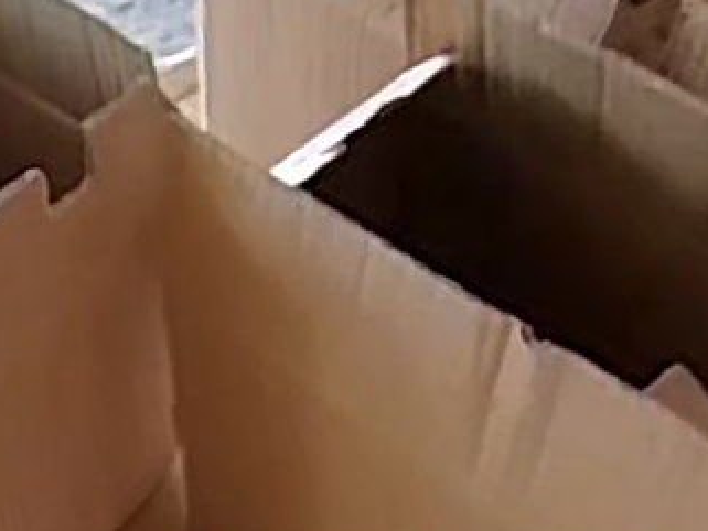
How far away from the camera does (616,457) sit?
468 millimetres

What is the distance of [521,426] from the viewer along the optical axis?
488 millimetres

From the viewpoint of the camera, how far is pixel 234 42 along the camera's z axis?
30.04 inches

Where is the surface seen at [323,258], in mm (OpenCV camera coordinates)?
(-10, -2, 513)

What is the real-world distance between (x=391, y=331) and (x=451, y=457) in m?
0.045

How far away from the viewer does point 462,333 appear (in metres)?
0.487

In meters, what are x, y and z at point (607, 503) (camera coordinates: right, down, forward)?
(0.072, 0.068, 0.478)

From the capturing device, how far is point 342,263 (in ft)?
1.668

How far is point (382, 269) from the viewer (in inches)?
19.66

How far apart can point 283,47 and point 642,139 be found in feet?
0.735

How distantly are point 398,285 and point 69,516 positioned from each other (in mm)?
221

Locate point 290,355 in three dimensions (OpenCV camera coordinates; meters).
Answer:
(-0.021, 0.030, 0.547)

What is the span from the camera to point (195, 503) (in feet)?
2.250

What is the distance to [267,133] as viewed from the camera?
2.543ft

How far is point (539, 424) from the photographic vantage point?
0.483 m
